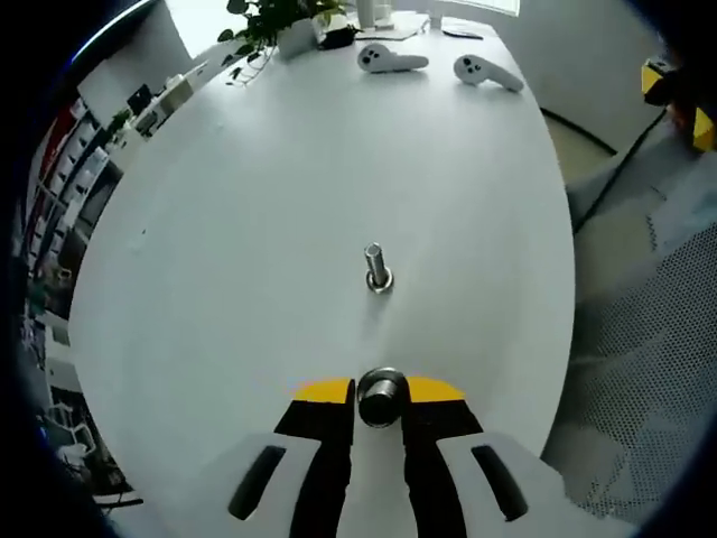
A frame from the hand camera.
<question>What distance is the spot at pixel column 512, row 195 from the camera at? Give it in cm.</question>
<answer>20.5 centimetres</answer>
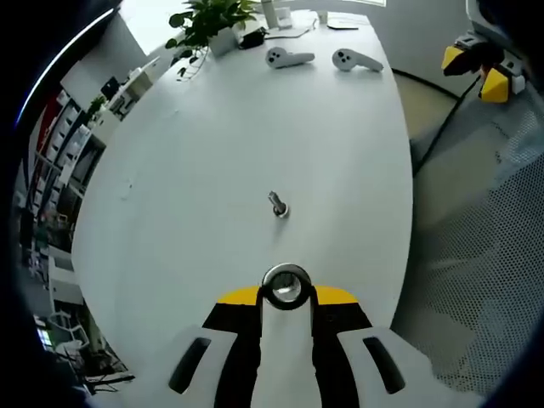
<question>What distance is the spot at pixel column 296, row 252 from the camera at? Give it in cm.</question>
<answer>22.1 centimetres</answer>
